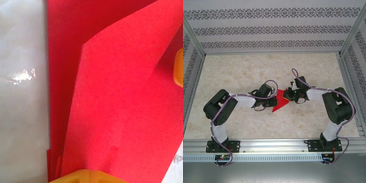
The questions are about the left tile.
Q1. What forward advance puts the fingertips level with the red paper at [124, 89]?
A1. 0.029 meters

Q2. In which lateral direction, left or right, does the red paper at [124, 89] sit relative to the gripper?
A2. Right

